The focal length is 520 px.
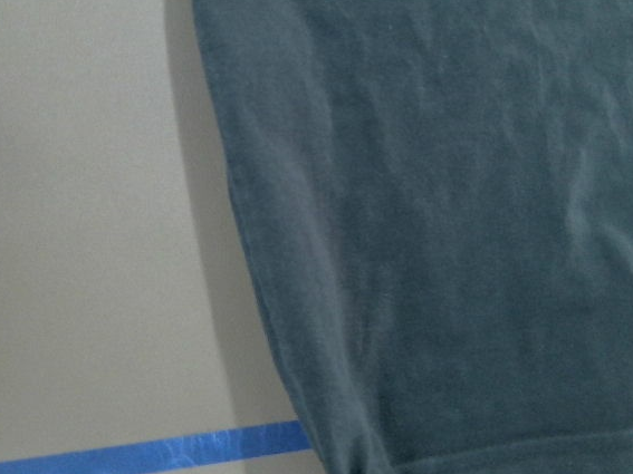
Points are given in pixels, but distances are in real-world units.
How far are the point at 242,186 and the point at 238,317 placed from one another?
4.5cm

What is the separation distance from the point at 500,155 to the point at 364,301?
0.264ft

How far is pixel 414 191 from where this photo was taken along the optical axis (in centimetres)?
19.8

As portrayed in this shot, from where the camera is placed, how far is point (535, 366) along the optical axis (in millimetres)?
200

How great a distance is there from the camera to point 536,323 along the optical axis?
0.664ft

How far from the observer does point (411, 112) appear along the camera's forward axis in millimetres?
201

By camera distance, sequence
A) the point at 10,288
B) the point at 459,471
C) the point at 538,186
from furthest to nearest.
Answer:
the point at 538,186
the point at 459,471
the point at 10,288

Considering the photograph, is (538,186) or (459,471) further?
(538,186)

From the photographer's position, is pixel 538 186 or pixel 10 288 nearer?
pixel 10 288

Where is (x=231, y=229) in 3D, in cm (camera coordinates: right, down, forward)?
(-3.0, -0.3, 18.1)

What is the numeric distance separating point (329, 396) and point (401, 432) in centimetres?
3.8

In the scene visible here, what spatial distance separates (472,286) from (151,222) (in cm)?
12.1

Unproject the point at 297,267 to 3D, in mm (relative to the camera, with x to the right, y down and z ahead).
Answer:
(-6, 10, 175)

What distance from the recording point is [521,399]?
0.197m

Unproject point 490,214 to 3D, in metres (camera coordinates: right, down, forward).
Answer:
(0.068, -0.009, 0.203)

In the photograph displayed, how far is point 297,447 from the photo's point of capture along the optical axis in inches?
6.99

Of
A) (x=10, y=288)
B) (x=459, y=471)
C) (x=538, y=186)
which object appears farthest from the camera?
(x=538, y=186)

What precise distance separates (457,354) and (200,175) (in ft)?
0.376

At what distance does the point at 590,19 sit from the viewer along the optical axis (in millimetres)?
223

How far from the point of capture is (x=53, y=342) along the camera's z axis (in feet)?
0.541

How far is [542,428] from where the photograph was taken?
197 millimetres

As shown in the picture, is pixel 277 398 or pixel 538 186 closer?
pixel 277 398

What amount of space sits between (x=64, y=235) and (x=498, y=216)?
6.22 inches
